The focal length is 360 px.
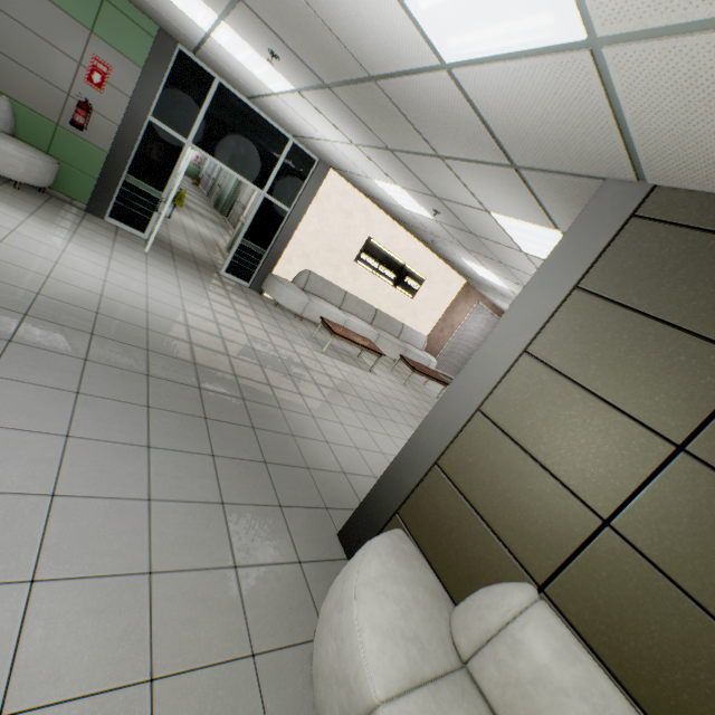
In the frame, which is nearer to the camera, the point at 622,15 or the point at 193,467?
the point at 622,15

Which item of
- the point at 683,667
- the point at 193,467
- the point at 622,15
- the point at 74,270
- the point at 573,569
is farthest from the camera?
the point at 74,270

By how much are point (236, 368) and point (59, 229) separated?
3.44 meters

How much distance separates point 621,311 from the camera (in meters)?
2.03

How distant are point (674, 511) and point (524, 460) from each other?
692 millimetres

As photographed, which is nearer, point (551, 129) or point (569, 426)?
point (569, 426)

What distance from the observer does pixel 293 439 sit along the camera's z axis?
12.9ft

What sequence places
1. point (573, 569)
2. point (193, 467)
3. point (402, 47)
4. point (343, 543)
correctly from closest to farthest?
point (573, 569) → point (402, 47) → point (193, 467) → point (343, 543)

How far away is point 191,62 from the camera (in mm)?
6191

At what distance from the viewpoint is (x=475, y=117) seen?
259cm

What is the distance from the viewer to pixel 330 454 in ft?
13.5

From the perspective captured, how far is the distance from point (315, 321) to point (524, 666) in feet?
25.4

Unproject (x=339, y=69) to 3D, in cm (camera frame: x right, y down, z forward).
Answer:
(-17, -260, 323)

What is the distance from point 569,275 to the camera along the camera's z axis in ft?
7.48

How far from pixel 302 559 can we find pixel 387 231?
8.44 m

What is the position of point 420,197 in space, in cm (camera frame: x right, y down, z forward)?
(98, -248, 554)

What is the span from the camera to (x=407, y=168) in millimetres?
4629

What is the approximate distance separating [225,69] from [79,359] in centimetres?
532

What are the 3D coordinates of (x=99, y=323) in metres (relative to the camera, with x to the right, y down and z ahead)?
(-2.69, -0.36, 3.73)

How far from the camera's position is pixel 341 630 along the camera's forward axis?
1.77 meters

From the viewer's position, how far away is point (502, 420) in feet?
7.68

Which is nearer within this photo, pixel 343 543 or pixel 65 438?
pixel 65 438

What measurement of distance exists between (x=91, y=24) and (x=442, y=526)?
27.4 feet
